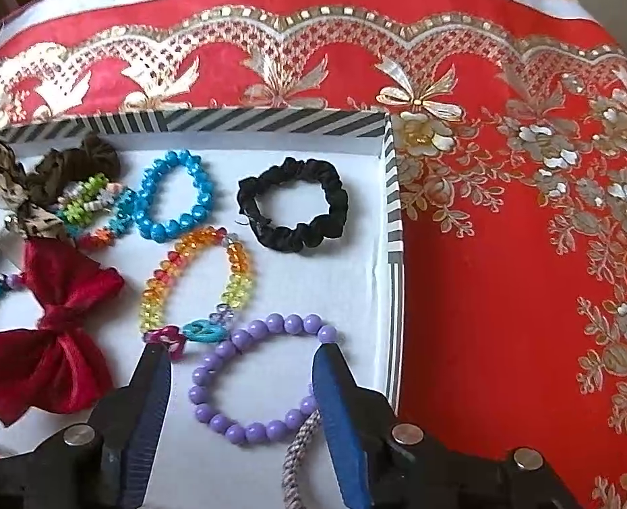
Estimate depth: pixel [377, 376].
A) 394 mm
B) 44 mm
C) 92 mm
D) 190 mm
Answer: D
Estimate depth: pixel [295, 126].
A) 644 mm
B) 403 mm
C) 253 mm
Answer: C
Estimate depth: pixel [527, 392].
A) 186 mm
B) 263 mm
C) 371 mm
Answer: A
